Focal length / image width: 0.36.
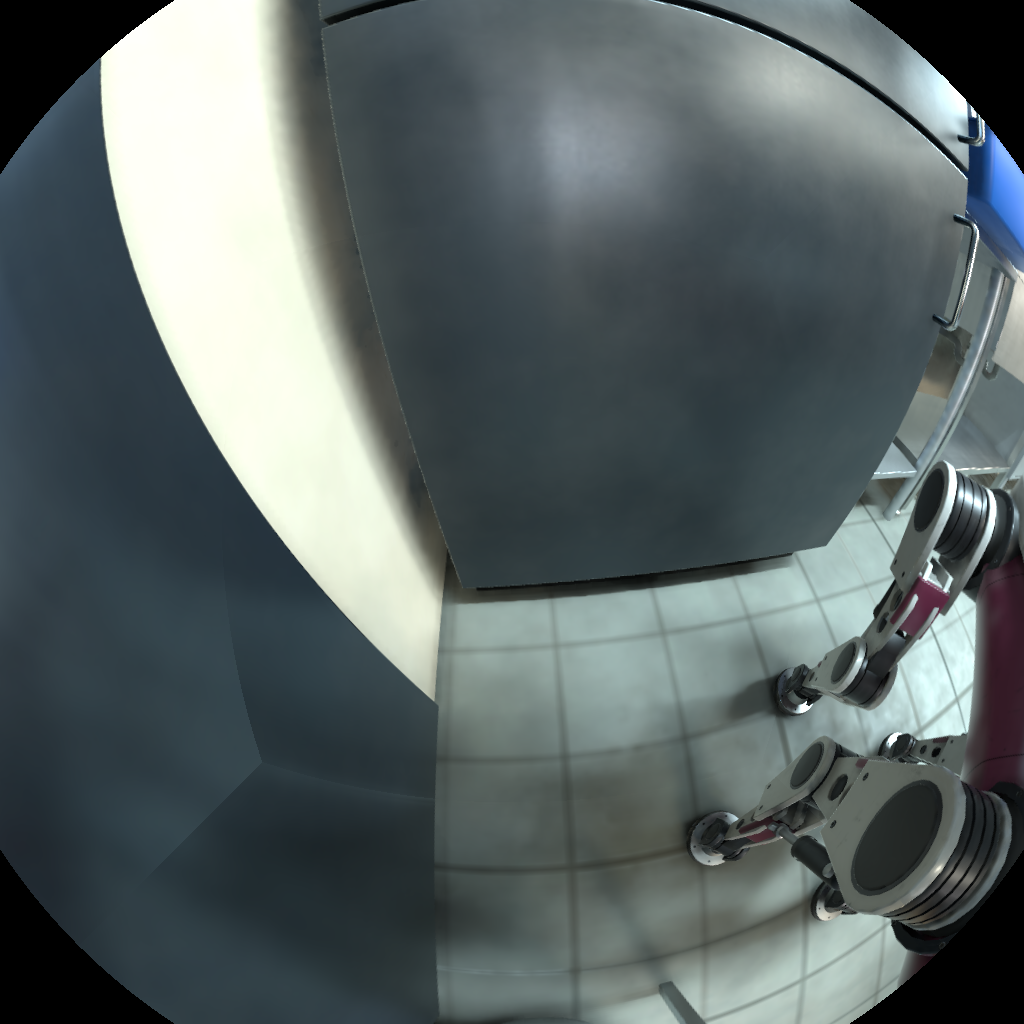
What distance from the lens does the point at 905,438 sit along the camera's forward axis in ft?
2.197

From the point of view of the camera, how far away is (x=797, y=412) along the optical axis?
355 millimetres

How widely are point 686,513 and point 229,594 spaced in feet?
1.710

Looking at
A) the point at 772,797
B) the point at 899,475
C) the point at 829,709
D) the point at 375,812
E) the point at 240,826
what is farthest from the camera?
the point at 899,475

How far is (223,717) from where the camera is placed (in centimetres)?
11.8

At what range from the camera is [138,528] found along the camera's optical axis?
0.091 metres

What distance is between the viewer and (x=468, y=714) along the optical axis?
56.4 cm

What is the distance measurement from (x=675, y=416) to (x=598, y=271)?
18.2 cm

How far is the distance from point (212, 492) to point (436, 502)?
1.075ft

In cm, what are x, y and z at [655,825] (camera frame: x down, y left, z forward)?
(48.7, -22.3, 39.7)

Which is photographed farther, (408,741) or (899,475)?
(899,475)

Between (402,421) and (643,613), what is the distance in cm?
55.6

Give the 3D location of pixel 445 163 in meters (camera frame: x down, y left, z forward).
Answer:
(-0.266, 0.051, 0.190)

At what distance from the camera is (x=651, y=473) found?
432 millimetres

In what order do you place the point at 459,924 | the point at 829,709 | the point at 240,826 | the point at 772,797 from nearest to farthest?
the point at 240,826 → the point at 772,797 → the point at 459,924 → the point at 829,709

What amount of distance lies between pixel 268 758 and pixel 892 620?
1.805 ft

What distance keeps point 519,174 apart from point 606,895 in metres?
0.854

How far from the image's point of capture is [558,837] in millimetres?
407

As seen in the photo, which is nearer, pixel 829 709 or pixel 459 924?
pixel 459 924

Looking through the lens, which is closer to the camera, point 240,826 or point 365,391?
point 240,826

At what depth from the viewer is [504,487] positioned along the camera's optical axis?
1.459 feet

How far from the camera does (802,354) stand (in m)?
0.298

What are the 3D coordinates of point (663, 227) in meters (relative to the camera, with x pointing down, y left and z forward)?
(-0.238, -0.126, 0.226)
